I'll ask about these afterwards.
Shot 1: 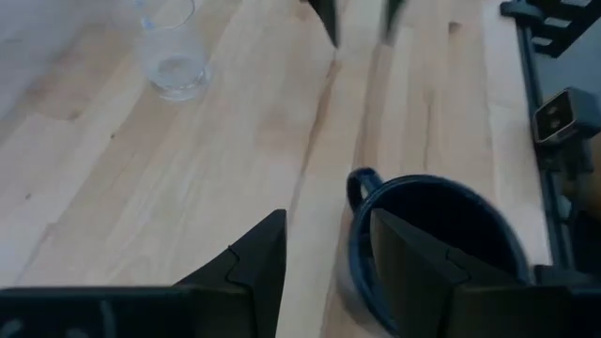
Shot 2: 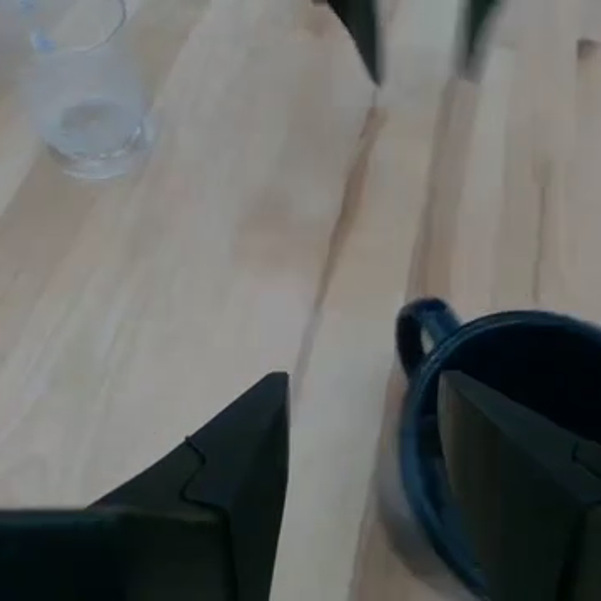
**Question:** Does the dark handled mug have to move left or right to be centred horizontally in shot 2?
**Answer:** Left.

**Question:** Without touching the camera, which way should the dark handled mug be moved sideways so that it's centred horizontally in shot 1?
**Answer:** Left.

